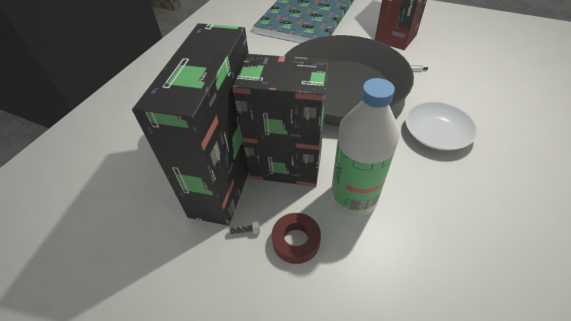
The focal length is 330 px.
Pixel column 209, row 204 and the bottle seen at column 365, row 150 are 201 mm apart.
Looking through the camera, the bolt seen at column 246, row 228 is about 436 mm away.
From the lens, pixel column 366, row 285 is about 394 mm away.
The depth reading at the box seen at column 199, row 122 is 313 mm.
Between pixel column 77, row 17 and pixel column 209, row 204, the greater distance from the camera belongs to pixel column 77, row 17.
